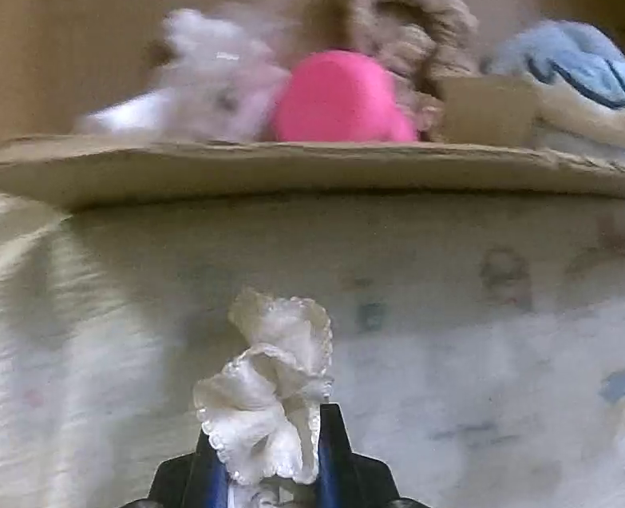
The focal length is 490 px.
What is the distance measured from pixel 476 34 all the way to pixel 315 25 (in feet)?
0.232

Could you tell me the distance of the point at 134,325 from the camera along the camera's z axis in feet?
0.451

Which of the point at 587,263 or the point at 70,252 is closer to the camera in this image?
the point at 70,252

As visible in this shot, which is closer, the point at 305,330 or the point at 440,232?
the point at 305,330

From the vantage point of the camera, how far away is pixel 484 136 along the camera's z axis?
0.177 m

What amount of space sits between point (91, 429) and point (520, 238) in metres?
0.162

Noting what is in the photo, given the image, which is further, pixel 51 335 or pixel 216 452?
pixel 51 335

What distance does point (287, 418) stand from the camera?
0.340ft

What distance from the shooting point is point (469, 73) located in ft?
0.604

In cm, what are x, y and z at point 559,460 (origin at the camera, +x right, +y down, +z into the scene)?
(8.9, 7.1, 14.7)

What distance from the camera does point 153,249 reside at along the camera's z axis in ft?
0.480

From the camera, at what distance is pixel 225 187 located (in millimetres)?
138

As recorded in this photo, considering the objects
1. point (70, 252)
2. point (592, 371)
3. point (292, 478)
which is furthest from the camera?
point (592, 371)

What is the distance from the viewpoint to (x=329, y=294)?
0.511 ft

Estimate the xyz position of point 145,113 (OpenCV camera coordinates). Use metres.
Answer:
(-0.049, -0.043, 0.137)

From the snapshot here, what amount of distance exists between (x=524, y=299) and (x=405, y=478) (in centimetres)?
7.8

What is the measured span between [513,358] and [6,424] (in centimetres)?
16.8

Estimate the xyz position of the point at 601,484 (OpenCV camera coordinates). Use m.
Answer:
(0.108, 0.081, 0.143)

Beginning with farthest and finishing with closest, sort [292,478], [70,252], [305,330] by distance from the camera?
[70,252] > [305,330] > [292,478]

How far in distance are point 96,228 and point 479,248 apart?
0.132m

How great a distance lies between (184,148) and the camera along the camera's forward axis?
0.316 feet

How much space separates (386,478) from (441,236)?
0.332 ft

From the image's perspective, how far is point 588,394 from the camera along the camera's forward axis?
0.158 metres
